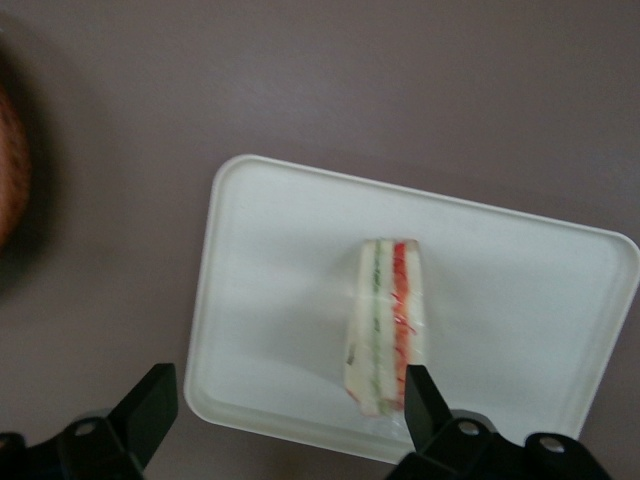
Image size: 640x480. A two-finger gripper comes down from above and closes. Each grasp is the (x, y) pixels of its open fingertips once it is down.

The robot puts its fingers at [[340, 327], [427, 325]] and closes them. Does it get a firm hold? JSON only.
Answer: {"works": true}

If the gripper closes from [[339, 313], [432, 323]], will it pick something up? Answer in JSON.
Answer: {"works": true}

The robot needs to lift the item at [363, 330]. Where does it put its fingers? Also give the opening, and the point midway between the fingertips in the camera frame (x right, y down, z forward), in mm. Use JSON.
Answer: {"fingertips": [[336, 317], [432, 326]], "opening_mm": 80, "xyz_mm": [52, 64, 323]}

